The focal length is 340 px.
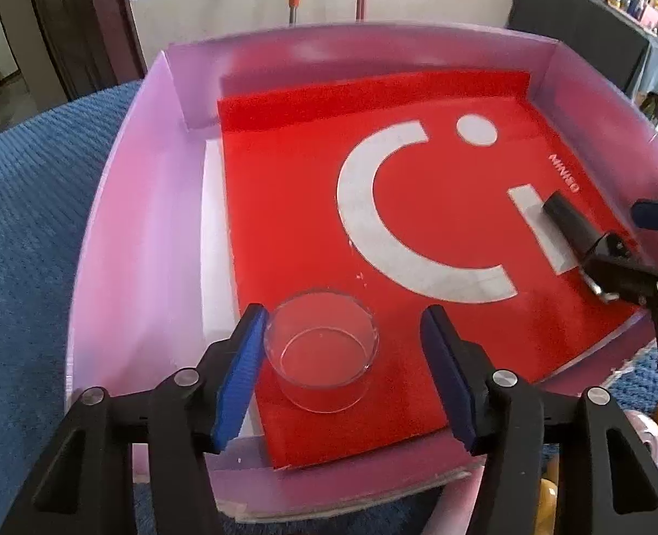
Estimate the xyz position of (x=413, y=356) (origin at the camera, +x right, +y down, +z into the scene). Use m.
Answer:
(0.037, 0.041, 0.144)

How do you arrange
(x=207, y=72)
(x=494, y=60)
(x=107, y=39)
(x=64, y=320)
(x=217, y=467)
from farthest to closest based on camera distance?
(x=107, y=39), (x=494, y=60), (x=207, y=72), (x=64, y=320), (x=217, y=467)

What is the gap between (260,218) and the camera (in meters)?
0.18

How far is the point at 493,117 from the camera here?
0.22 meters

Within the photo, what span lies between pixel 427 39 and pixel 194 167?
0.18m

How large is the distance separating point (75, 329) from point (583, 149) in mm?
327

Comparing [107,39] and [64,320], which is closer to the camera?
[64,320]

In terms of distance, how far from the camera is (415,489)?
8.3 cm

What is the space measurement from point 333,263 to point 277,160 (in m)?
0.08

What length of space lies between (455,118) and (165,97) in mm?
202

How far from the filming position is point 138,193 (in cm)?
13.1

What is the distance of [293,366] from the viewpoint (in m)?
0.14

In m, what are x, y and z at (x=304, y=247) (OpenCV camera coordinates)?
(-0.013, -0.010, 0.172)

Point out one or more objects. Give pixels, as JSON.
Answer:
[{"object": "clear glass cup", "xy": [322, 358]}]

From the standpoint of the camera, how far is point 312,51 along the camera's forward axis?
184mm

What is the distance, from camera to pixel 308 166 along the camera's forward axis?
0.20 metres

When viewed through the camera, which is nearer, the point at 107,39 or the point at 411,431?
the point at 411,431

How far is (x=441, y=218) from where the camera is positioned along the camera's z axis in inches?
7.14
